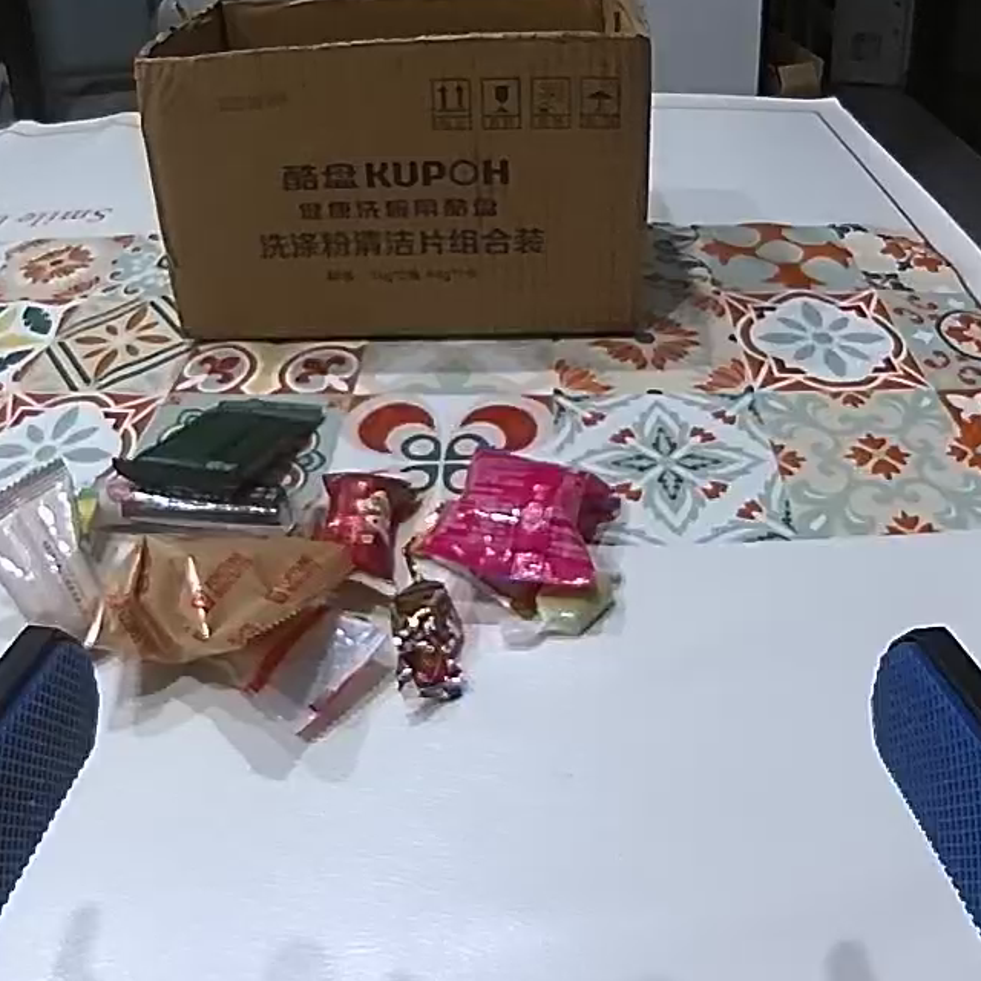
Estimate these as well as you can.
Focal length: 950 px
(1) If you subtract the horizontal image position of the pink packet at 518,524 from that of the gold-foil packet at 227,584, measured from the left edge, is the result positive?
A) yes B) no
Solution: B
(2) If a scanner read the photo column by column starting from the left, which would it reach first: the pink packet at 518,524 or the dark green packet at 227,452?
A) the pink packet B) the dark green packet
Solution: B
(3) Hooking the gold-foil packet at 227,584 and towing it rightward across the picture would take it which way, toward the centre or away from the centre?
A) toward the centre B) away from the centre
Solution: A
